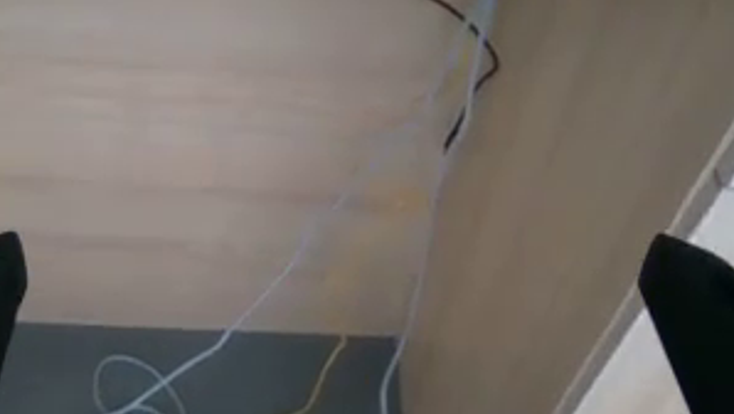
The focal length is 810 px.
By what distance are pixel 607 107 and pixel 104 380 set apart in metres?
0.893

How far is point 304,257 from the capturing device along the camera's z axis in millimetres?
1232

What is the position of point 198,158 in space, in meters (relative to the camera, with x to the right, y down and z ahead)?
(-0.223, -0.062, 1.087)

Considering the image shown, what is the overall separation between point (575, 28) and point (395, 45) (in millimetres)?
287

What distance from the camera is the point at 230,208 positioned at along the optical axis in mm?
1152

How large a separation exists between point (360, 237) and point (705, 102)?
2.330 ft

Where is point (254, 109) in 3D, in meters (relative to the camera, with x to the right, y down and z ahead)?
(-0.141, -0.119, 1.040)

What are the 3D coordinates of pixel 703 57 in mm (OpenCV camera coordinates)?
(205, -90, 546)

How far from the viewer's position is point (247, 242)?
3.944 ft

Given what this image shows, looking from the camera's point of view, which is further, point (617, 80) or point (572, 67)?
point (572, 67)

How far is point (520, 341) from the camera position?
809 mm

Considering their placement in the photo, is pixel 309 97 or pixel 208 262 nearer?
pixel 309 97

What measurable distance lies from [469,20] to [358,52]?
0.438ft

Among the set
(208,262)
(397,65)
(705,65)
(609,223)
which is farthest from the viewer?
(208,262)

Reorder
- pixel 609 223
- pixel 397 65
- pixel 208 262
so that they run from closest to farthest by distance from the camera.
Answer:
pixel 609 223, pixel 397 65, pixel 208 262

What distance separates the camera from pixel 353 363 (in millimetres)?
1328

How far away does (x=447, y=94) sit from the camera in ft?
3.406

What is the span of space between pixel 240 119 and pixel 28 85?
261 mm

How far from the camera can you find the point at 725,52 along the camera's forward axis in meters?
0.524

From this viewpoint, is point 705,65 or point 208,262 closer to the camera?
point 705,65

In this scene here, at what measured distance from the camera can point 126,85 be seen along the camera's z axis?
1.001 metres

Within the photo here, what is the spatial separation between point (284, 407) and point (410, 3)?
63.9 cm

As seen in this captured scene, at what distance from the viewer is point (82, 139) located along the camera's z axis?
41.23 inches
